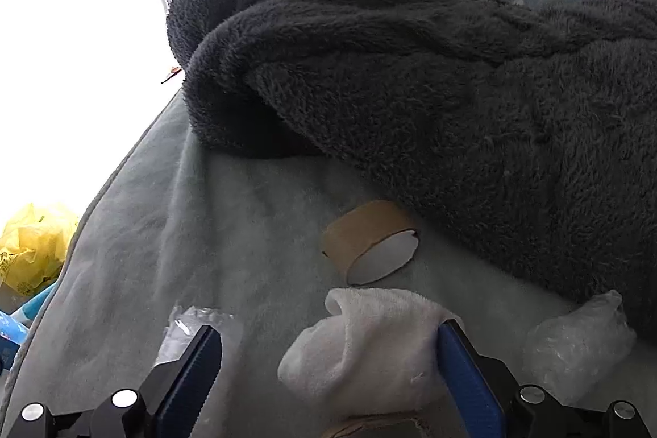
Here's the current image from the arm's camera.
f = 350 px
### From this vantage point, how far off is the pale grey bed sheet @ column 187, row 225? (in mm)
214mm or so.

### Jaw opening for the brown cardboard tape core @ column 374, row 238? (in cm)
It measures about 4.1cm.

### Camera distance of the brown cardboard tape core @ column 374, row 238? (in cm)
Close to 15.1cm.

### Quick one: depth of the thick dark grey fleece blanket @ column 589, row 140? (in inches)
The camera is 5.4in from the thick dark grey fleece blanket @ column 589, row 140.

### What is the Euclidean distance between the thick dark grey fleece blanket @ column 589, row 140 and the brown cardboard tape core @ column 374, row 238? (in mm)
About 123mm.

